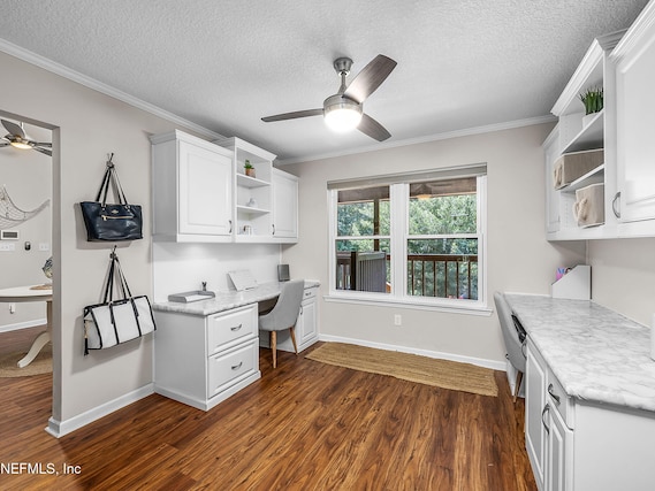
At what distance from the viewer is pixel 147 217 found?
8.69ft

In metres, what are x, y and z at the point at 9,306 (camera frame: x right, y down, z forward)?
(-4.57, 0.88, 4.40)

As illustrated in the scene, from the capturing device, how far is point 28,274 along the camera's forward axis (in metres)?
4.65

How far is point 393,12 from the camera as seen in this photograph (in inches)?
63.2

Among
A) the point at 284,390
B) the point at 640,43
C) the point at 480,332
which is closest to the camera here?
the point at 640,43

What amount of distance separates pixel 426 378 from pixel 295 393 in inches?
48.6

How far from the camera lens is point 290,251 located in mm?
4355

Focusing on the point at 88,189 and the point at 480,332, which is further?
the point at 480,332

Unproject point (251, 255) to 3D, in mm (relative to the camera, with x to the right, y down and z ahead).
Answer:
(-948, 131, 3861)

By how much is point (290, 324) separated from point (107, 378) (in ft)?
5.36

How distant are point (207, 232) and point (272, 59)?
1.53 meters

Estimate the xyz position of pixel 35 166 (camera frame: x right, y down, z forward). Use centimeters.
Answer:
(-450, -122, 471)

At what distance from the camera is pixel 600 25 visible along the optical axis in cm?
172

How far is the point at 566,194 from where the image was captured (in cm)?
232

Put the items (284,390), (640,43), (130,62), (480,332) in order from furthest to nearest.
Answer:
(480,332)
(284,390)
(130,62)
(640,43)

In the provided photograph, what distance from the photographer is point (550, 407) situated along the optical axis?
134 centimetres

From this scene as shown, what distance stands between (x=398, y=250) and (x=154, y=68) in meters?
2.89

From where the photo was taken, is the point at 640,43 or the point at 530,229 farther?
the point at 530,229

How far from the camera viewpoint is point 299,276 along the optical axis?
429 centimetres

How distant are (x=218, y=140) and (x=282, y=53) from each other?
161 centimetres

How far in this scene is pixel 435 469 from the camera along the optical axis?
1801 millimetres

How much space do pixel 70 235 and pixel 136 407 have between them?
141cm

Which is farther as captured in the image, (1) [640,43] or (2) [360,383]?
(2) [360,383]
